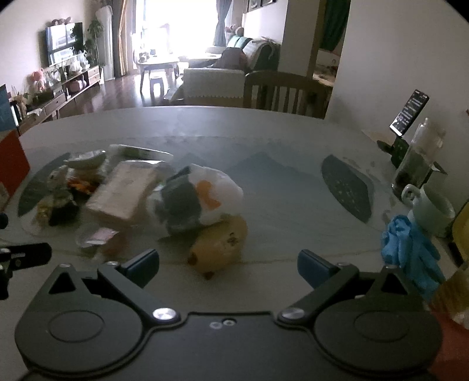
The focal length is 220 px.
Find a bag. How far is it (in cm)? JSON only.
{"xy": [197, 198], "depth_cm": 22.2}
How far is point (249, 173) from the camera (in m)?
0.357
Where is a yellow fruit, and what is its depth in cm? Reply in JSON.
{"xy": [220, 243], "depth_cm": 20.5}
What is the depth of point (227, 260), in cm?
20.9
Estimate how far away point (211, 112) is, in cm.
52.9
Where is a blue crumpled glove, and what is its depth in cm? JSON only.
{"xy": [410, 246], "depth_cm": 21.9}
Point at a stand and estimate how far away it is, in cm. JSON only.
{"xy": [399, 151], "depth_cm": 41.3}
